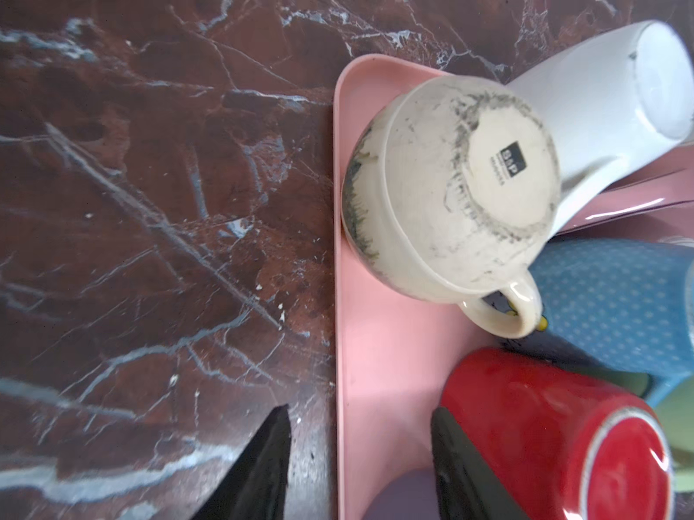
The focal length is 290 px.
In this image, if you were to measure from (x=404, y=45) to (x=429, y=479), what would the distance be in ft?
0.908

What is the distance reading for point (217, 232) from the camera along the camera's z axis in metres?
0.163

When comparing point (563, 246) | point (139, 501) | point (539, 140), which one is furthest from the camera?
point (563, 246)

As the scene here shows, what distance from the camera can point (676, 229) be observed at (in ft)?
0.505

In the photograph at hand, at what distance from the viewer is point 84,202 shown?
0.146m

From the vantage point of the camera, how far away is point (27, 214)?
140mm

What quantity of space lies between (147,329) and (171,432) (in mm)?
49

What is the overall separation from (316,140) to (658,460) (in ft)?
0.787

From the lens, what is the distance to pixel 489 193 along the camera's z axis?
0.344 feet

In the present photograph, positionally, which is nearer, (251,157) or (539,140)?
(539,140)

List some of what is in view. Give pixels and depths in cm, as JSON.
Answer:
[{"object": "speckled cream stoneware mug", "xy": [445, 180], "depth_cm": 10.2}, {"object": "glossy red mug", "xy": [535, 428], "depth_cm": 13.5}]

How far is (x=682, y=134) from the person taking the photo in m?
0.126

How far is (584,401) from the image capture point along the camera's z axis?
0.129m

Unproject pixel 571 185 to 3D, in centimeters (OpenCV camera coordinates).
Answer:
(12.0, -3.7, 14.8)

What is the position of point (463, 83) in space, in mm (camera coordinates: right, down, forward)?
(46, -65, 112)

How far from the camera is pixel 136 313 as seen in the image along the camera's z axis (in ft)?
0.491

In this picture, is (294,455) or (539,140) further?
(294,455)

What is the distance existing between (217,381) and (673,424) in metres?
0.257
